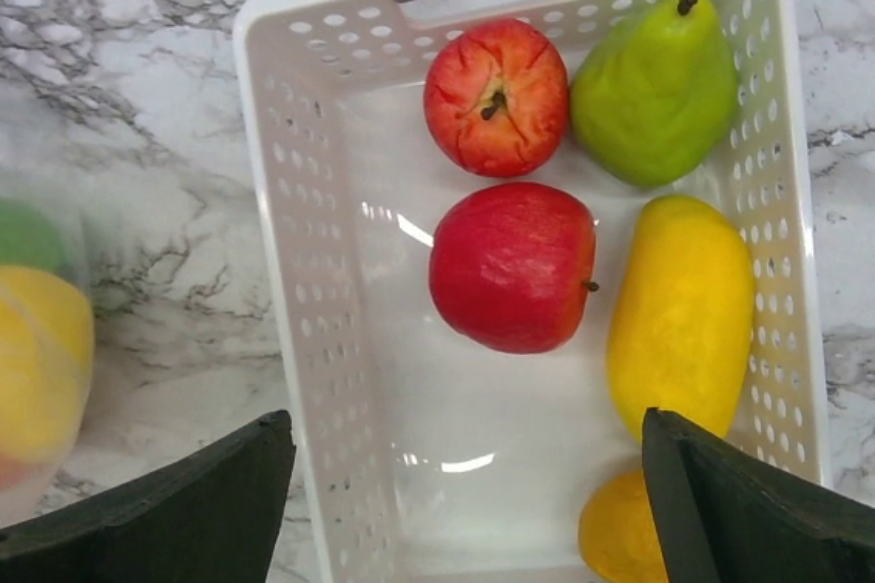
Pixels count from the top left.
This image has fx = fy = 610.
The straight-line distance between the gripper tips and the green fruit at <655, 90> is 15 centimetres.
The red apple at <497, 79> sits 16 centimetres from the gripper's fingertips.
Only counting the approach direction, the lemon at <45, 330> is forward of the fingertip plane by 9 centimetres.
